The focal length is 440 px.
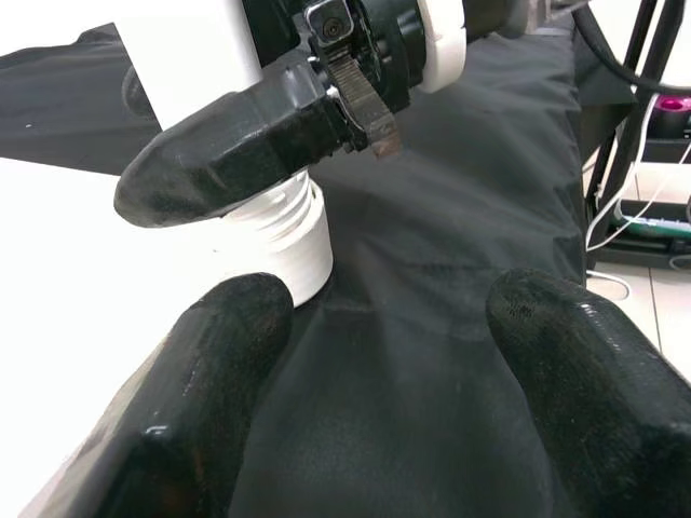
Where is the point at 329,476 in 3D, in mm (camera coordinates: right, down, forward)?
(-7, 72, 145)

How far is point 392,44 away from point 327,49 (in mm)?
18

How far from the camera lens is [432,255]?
0.210 m

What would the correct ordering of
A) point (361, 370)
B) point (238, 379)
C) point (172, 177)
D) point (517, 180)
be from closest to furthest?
point (238, 379) → point (172, 177) → point (361, 370) → point (517, 180)

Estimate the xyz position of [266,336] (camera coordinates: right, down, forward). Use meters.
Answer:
(-0.017, 0.015, 0.085)

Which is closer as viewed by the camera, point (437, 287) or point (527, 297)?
point (527, 297)

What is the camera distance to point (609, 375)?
6.2 cm

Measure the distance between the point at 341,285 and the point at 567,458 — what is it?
0.144 metres

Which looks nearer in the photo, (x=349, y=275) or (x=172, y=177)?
(x=172, y=177)

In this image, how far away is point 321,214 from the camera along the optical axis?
0.174 metres

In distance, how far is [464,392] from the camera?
0.513ft

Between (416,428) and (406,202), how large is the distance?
0.415ft

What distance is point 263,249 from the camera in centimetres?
16.5

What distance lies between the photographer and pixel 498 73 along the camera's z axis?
0.339 meters

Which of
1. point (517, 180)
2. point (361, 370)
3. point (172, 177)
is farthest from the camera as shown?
point (517, 180)

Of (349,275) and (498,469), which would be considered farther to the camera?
(349,275)

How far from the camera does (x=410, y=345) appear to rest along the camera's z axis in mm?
175

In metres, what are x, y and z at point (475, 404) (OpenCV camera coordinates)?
(0.043, 0.051, 0.153)

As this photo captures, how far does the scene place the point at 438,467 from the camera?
141mm

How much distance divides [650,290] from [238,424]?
1078 millimetres

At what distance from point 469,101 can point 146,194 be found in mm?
255

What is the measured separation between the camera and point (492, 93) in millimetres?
312

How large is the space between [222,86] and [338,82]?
1.17 inches
